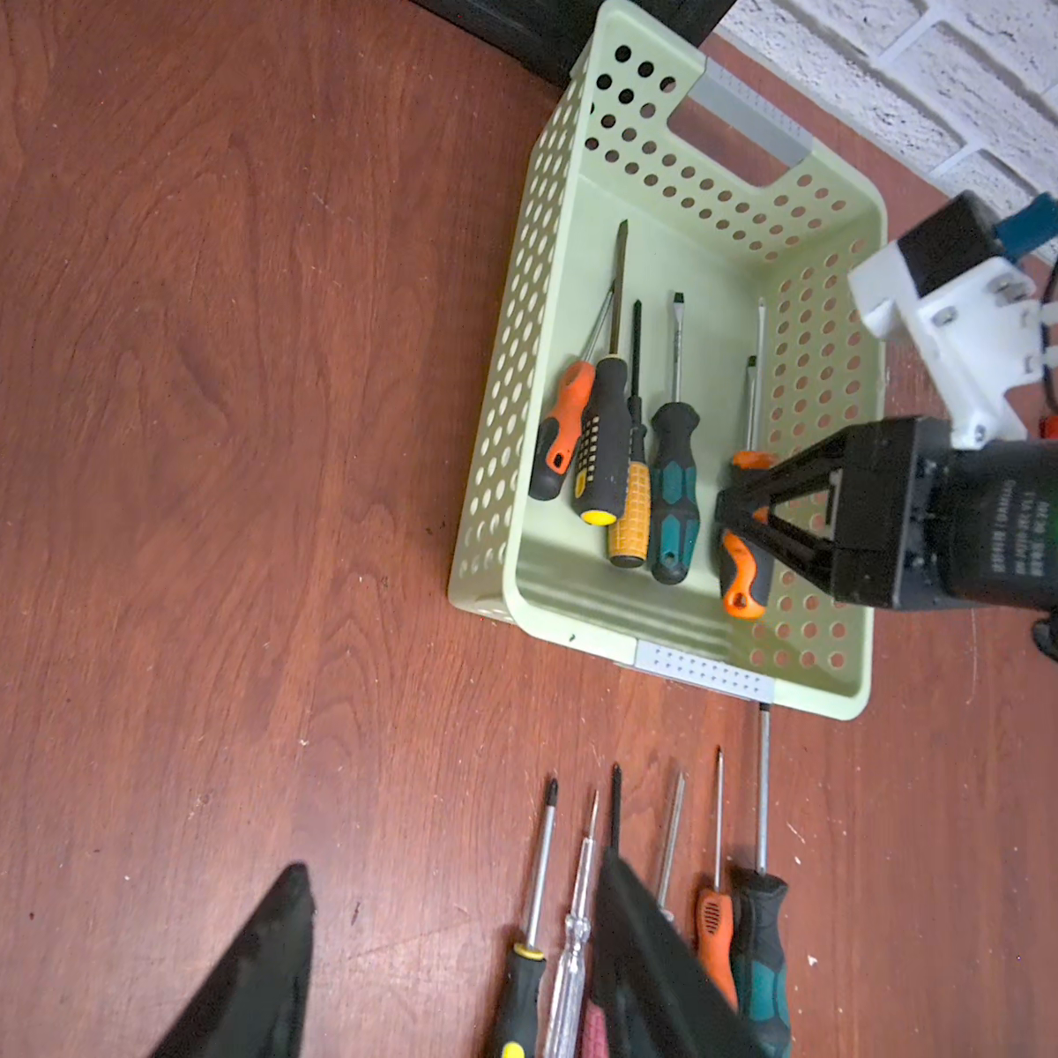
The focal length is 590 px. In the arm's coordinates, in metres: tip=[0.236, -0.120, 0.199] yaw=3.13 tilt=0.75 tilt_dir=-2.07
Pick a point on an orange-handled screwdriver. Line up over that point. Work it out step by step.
Orange-handled screwdriver: pixel (563, 424)
Spot straight below the gripper: (295, 730)
Error right in the image ≈ 0.132 m
Error up in the image ≈ 0.146 m
Image right, in the arm's axes = (cos(yaw), sin(yaw)) = (cos(3.13), sin(3.13)) = (-1.000, 0.012)
Image up, in the arm's axes = (-sin(yaw), cos(yaw)) = (-0.012, -1.000)
Move = error right · image right + error up · image up = 0.132 · (-1.000, 0.012) + 0.146 · (-0.012, -1.000) = (-0.134, -0.144) m
Goal = tip + move = (0.236, -0.120) + (-0.134, -0.144) = (0.102, -0.264) m
Distance to move = √((-0.134)² + (-0.144)²) = 0.197 m
Lined up before moving (within 0.02 m)? 0.197 ≥ 0.02, so no
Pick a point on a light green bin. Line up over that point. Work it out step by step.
Light green bin: pixel (728, 240)
Spot straight below the gripper: (295, 730)
Error right in the image ≈ 0.274 m
Error up in the image ≈ 0.290 m
Image right, in the arm's axes = (cos(yaw), sin(yaw)) = (cos(3.13), sin(3.13)) = (-1.000, 0.012)
Image up, in the arm's axes = (-sin(yaw), cos(yaw)) = (-0.012, -1.000)
Move = error right · image right + error up · image up = 0.274 · (-1.000, 0.012) + 0.290 · (-0.012, -1.000) = (-0.277, -0.287) m
Goal = tip + move = (0.236, -0.120) + (-0.277, -0.287) = (-0.041, -0.407) m
Distance to move = √((-0.277)² + (-0.287)²) = 0.399 m
Lined up before moving (within 0.02 m)? 0.399 ≥ 0.02, so no
